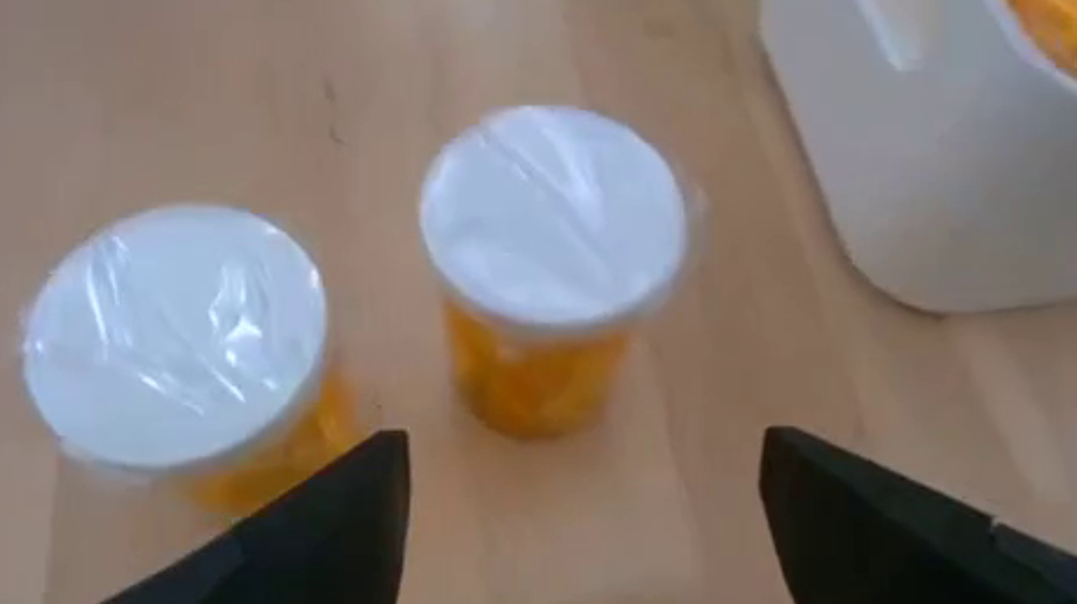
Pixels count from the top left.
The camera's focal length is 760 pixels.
**Does the white cap at (174, 342) measure less than 9 cm from side to side? Yes or no?**
yes

**Give the depth of the white plastic bin relative to the camera. Measure in centimetres. Leave out the unit.**
15.2

**In the actual world, the white cap at (174, 342) is how far from the white plastic bin at (1017, 195)? Measure in centimetres. Leave out the unit.**
15.9

